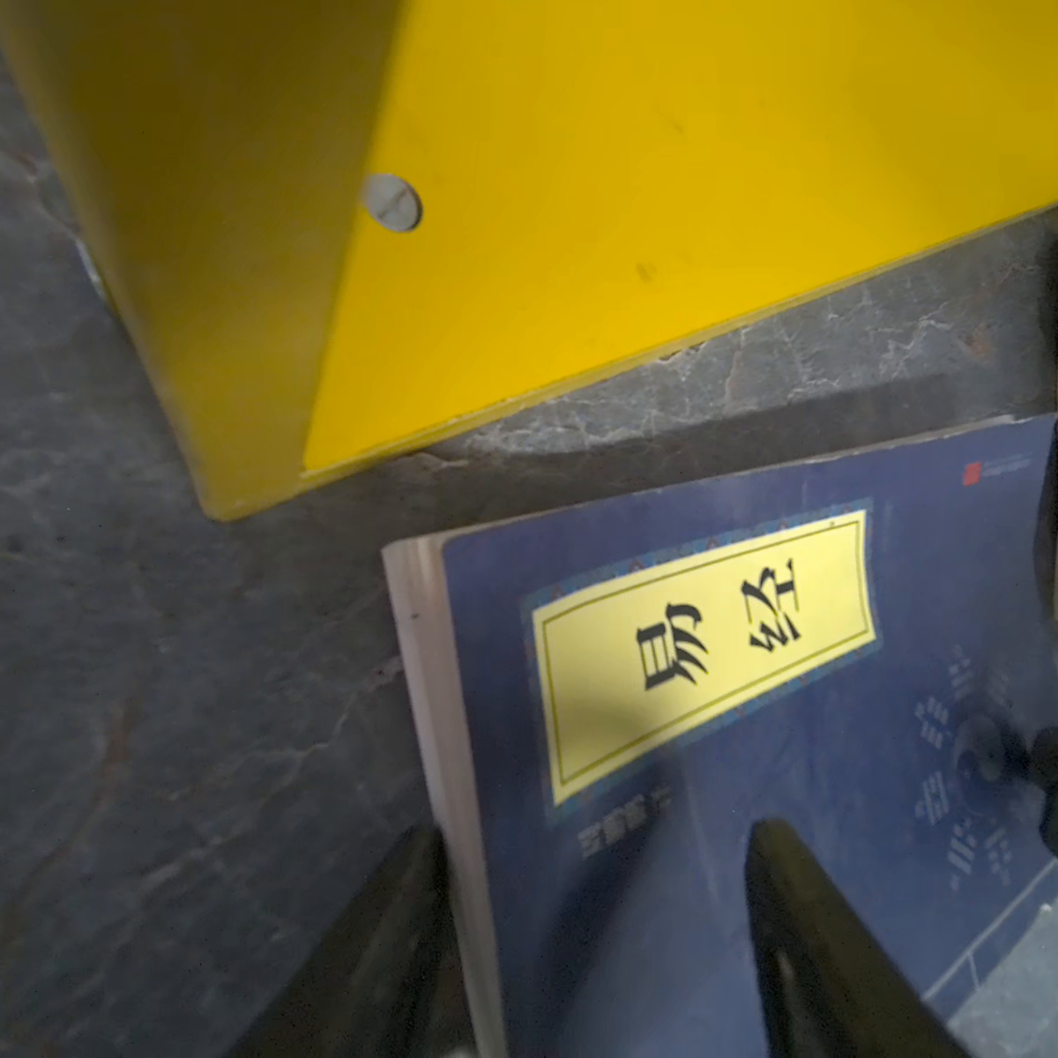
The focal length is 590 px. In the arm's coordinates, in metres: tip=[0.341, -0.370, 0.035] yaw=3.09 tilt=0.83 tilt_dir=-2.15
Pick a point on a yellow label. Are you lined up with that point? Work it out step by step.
Yellow label: at (736, 697)
Where the gripper would land if it went straight down: (569, 857)
Offset right in the image ≈ 0.037 m
Offset up in the image ≈ 0.022 m
Image right, in the arm's axes = (cos(yaw), sin(yaw)) = (cos(3.09), sin(3.09)) = (-0.999, 0.052)
Image up, in the arm's axes = (-sin(yaw), cos(yaw)) = (-0.052, -0.999)
Move = offset right · image right + offset up · image up = 0.037 · (-0.999, 0.052) + 0.022 · (-0.052, -0.999) = (-0.038, -0.020) m
Target = tip + move = (0.341, -0.370) + (-0.038, -0.020) = (0.303, -0.390) m
Distance to move = √((-0.038)² + (-0.020)²) = 0.043 m
Lined up (within 0.02 m)? 0.043 ≥ 0.02, so no
